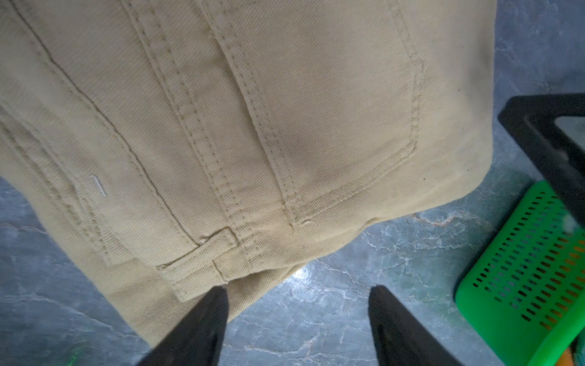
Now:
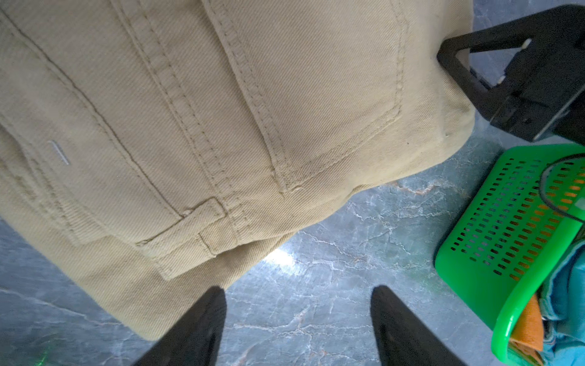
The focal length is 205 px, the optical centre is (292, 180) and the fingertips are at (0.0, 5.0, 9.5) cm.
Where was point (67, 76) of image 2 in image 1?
[110, 122]
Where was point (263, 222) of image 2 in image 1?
[274, 252]
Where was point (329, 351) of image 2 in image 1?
out of view
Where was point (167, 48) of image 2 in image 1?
[194, 97]
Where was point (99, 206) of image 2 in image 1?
[128, 232]
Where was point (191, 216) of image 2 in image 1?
[206, 245]
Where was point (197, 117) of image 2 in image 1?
[217, 156]
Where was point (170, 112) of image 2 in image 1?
[193, 151]
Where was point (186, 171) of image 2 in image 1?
[203, 203]
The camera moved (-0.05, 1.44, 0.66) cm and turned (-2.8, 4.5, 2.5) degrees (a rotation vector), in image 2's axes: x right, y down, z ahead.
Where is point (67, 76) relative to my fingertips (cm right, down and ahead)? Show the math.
Same point in image 1: (110, 122)
Lens distortion: small
Corrected for the turn = (110, 122) rotated by (2.8, -4.5, -2.5) degrees = (73, 115)
Shift in y = 115 - 76 = 39 px
Pixels from centre = 115 - 180 = -65 px
Depth = (focal length · move down - pixels from centre · move ahead) / shift = (205 · 1.44 - (-65) · 0.66) / 39 = (295.2 - (-42.9)) / 39 = 338.1 / 39 = 8.7 cm
Right of the camera ≈ -9.6 cm
Down from the camera ≈ -4.1 cm
From the fingertips = (right, down, depth) - fingertips = (-9.6, -4.1, 8.7) - (0.0, 5.0, 9.5) = (-9.6, -9.1, -0.8) cm
Would the fingertips close on that exact spot? no
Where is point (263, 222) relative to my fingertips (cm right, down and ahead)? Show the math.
Same point in image 1: (274, 252)
Lens distortion: small, but non-square pixels can throw off triangulation
Depth by eye ≈ 14.0 cm
Right of the camera ≈ -2.0 cm
Down from the camera ≈ 2.7 cm
From the fingertips = (right, down, depth) - fingertips = (-2.0, 2.7, 14.0) - (0.0, 5.0, 9.5) = (-2.0, -2.3, 4.5) cm
Would the fingertips close on that exact spot? no
